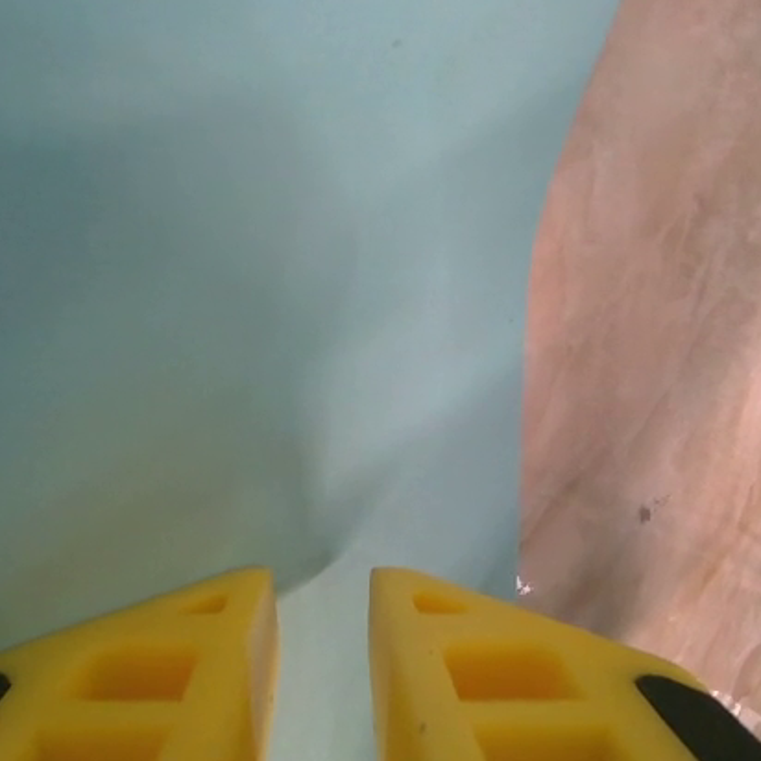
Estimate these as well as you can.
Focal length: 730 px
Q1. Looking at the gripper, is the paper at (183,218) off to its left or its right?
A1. Going by the photo, left.

